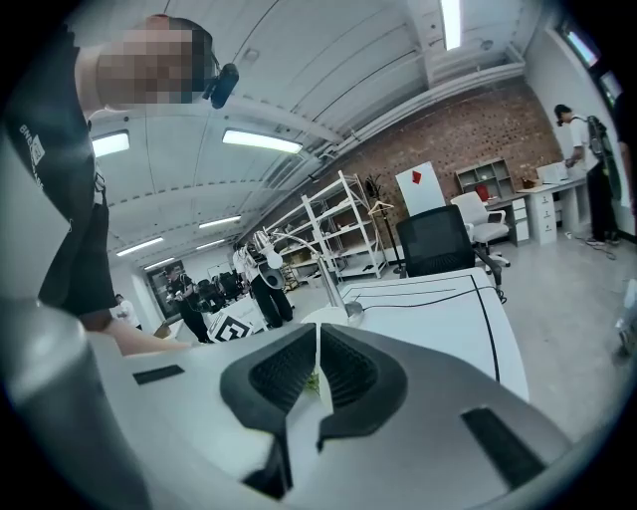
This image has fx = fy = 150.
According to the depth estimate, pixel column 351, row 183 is 2.77m from the camera.
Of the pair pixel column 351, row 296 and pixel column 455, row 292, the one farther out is pixel column 351, row 296.
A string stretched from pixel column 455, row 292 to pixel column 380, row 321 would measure 0.25m.
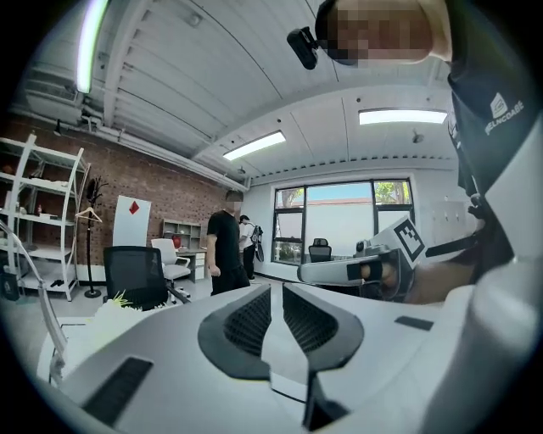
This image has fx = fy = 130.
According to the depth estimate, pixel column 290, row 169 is 3.20m from the camera.
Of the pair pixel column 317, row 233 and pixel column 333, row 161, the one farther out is pixel column 317, row 233.
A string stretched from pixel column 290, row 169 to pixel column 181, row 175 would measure 2.62m.
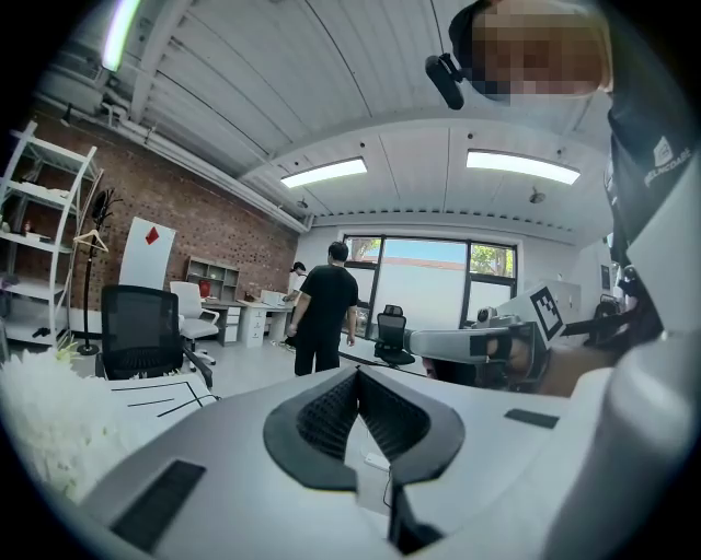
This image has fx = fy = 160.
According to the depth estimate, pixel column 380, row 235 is 3.31m from the camera.
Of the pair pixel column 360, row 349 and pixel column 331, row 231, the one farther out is pixel column 331, row 231.
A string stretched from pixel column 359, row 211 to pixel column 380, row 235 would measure 0.65m.
